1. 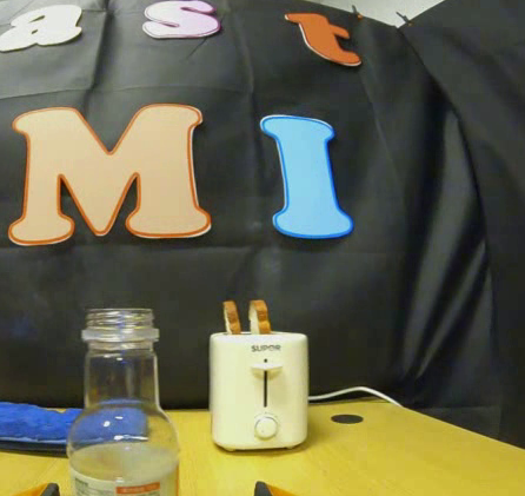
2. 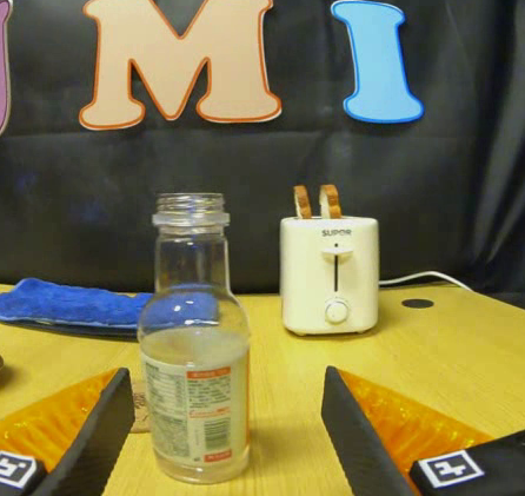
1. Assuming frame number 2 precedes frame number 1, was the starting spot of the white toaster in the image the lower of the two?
no
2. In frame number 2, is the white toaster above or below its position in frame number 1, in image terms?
above
